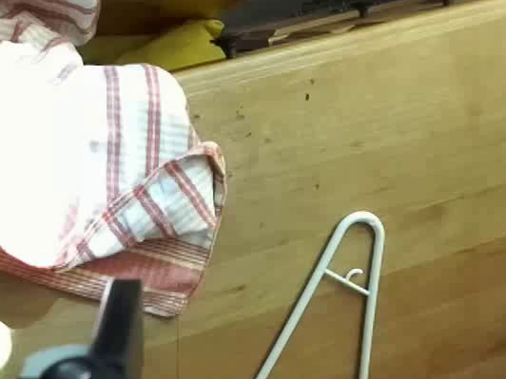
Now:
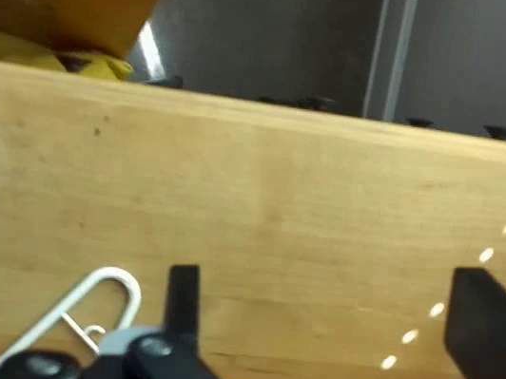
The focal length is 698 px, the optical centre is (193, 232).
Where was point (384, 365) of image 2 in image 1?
out of view
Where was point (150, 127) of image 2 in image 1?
[350, 74]
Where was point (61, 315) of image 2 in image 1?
[324, 272]
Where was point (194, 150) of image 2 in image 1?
[392, 79]
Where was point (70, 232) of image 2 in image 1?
[309, 196]
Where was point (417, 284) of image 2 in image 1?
out of view
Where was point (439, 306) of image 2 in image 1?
out of view
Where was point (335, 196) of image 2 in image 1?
out of view
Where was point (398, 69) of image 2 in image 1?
out of view
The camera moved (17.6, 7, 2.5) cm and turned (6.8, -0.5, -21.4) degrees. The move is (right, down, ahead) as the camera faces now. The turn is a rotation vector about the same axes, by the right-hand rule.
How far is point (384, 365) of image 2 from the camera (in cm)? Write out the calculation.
Same point in image 1: out of view, so can't triangulate
Depth ≈ 57.9 cm
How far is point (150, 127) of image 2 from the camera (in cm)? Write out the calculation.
Same point in image 1: (350, 74)
Lens distortion: small
Corrected for the turn = (350, 74) rotated by (-6.8, 0.5, 21.4) degrees = (385, 225)
Parallax in x = 385 - 150 = 235 px
Pixels from centre = 385 - 193 = 192 px
Depth = (focal length * move right - pixels from centre * move ahead) / parallax = (698 * 17.6 - 192 * 2.5) / 235 = (12284.8 - 480) / 235 = 11804.8 / 235 = 50.2 cm
